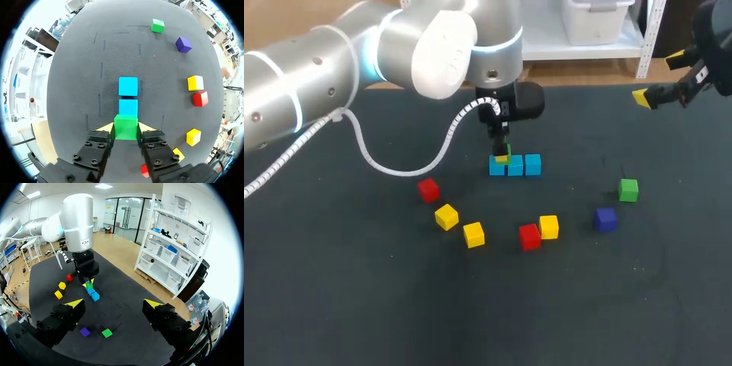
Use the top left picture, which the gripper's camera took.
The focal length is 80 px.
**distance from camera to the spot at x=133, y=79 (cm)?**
Looks like 12.8 cm.

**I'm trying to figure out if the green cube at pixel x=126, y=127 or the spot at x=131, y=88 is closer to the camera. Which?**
The closer one is the green cube at pixel x=126, y=127.

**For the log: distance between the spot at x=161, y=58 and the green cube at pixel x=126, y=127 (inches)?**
approx 6.3 in

